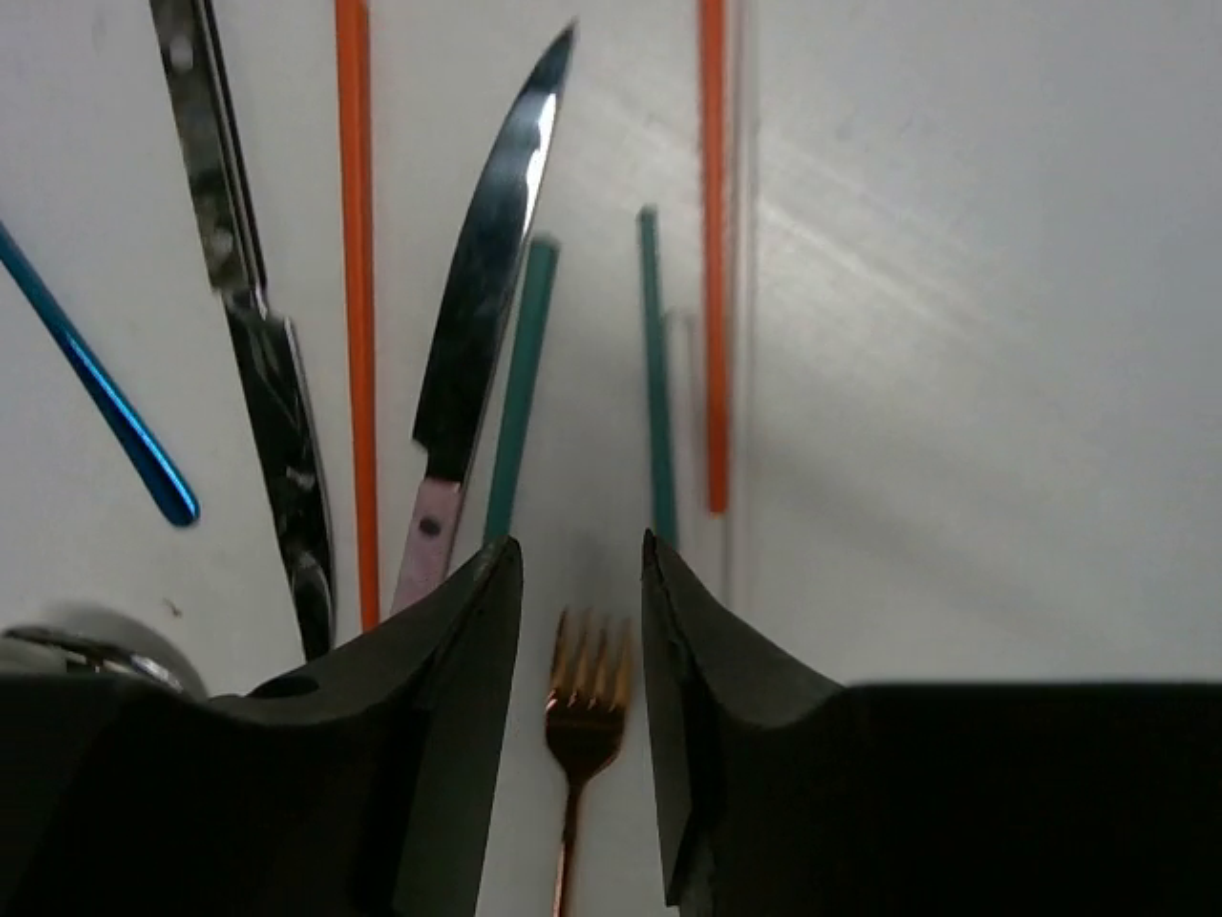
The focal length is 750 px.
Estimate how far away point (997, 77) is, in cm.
17.7
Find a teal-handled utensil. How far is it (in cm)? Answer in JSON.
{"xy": [545, 253], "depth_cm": 19.3}
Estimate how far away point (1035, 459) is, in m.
0.195
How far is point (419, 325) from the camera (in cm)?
20.3
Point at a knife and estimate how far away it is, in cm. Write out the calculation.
Pixel: (489, 247)
Edges: (442, 307), (505, 323)
Size in the image = sqrt((505 - 442)^2 + (323 - 307)^2) = 65 px
Physical size: about 1.8 cm
Distance from the camera = focal length * physical size / size in the image = 750 * 1.8 / 65 = 20.8 cm
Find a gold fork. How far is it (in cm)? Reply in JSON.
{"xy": [587, 698], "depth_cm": 21.8}
